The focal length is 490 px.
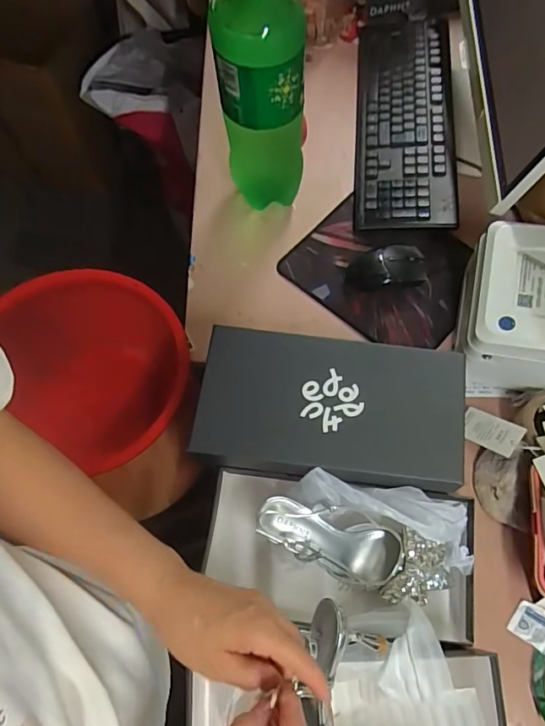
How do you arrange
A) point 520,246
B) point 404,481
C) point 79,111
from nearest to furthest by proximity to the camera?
point 404,481, point 520,246, point 79,111

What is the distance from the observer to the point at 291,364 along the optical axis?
567mm

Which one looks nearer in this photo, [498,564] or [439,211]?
[498,564]

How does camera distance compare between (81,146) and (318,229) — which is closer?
(318,229)

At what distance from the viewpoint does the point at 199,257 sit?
2.469ft

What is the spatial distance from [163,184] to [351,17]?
0.65 metres

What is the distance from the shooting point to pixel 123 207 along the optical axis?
1569 mm

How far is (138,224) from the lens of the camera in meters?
1.59

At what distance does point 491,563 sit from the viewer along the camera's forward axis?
1.736 feet

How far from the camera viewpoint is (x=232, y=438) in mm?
524

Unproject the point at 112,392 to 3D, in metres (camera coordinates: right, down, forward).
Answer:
(-0.253, 0.058, 0.814)

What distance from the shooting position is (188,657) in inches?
12.80

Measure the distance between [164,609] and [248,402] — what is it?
0.26 metres

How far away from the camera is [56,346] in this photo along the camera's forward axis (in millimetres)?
780

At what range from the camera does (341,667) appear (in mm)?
419

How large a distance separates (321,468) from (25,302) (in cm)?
50.1

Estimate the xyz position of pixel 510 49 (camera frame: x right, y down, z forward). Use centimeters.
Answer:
(41.2, -52.1, 89.4)

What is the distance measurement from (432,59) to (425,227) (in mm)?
359

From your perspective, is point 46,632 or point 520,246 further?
point 520,246

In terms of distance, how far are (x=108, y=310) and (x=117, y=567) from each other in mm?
480

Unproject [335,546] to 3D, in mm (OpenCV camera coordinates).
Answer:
(71, 209, 518)

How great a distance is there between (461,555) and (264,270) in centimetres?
47.6

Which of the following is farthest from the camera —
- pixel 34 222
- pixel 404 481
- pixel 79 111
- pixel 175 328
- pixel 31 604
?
pixel 34 222
